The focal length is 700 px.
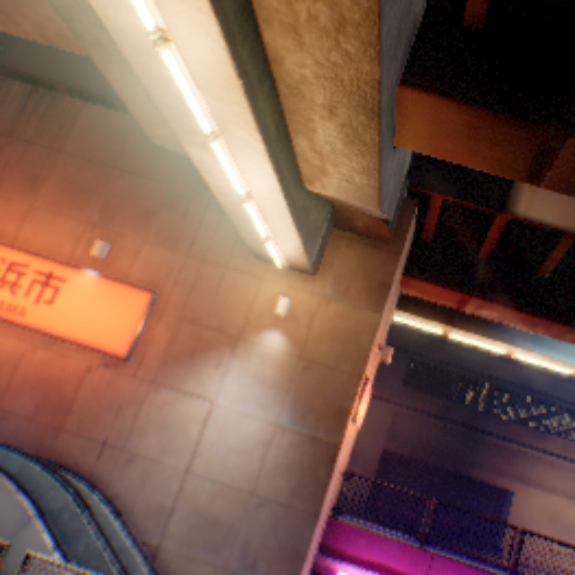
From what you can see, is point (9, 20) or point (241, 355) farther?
point (241, 355)

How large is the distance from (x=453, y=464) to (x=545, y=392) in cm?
660

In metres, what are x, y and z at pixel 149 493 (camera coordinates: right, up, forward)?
(-2.78, -4.26, 16.46)

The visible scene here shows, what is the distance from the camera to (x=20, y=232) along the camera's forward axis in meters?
18.2

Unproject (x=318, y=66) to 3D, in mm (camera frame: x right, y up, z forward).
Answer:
(378, 2633, 8051)

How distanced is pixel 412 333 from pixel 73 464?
2715 centimetres

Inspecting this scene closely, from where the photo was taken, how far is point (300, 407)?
16.4 meters

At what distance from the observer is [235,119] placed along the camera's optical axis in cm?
892

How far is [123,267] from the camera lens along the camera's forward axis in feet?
57.8

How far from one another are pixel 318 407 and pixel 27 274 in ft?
24.7

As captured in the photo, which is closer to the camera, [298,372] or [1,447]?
[1,447]

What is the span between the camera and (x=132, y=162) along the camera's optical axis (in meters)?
18.2

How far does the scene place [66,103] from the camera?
1881 centimetres

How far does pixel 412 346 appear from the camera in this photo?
41026 mm

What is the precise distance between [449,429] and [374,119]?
33802mm

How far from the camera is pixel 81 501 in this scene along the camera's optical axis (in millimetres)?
14179

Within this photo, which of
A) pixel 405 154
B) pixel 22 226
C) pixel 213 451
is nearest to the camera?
pixel 405 154

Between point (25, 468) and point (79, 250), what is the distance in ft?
17.9

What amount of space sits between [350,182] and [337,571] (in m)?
11.9

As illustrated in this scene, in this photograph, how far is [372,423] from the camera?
40451mm

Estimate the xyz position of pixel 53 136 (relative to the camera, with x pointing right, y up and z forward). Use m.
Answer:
(-5.84, 3.98, 18.65)

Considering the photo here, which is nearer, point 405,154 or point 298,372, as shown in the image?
point 405,154

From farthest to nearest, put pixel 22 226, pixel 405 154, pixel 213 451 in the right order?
pixel 22 226 > pixel 213 451 > pixel 405 154
